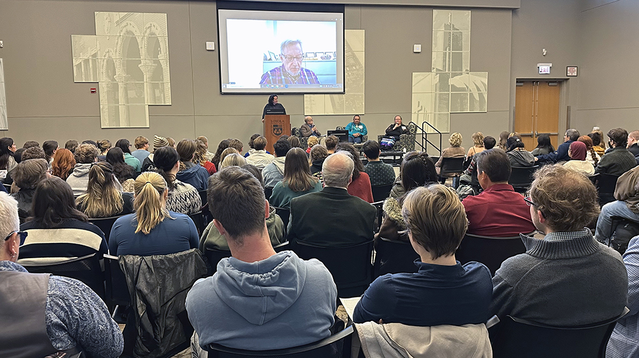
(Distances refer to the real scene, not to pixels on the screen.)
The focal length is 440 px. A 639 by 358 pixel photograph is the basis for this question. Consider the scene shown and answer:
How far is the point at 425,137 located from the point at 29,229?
10582mm

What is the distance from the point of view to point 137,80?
1036cm

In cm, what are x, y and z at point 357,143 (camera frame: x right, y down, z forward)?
(90, -84, 1044)

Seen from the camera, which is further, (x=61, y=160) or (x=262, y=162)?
(x=262, y=162)

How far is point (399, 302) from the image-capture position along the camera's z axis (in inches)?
53.8

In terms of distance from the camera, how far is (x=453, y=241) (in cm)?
143

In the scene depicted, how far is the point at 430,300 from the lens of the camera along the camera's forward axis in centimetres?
134

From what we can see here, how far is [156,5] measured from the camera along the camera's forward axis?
1030 centimetres

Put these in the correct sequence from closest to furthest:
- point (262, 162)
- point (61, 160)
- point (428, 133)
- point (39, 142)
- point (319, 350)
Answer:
point (319, 350) → point (61, 160) → point (262, 162) → point (39, 142) → point (428, 133)

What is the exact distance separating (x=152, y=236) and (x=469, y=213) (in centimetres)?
181

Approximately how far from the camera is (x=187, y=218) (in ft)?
8.20

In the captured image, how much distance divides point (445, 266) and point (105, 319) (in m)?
1.05

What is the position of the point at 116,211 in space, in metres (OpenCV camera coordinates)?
(-1.41, 0.22, 3.07)

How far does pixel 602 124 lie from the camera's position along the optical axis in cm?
1226

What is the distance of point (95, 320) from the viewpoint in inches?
50.6

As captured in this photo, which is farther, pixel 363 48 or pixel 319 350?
pixel 363 48

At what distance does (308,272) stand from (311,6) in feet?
34.6

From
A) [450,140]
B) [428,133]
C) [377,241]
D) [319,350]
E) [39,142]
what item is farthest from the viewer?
[428,133]

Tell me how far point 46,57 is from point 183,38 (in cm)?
302

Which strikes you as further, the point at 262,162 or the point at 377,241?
the point at 262,162

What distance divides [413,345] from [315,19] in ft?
34.8

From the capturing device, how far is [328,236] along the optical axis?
2.55 m

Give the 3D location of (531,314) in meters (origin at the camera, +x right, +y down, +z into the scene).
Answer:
(0.69, 0.44, 1.45)
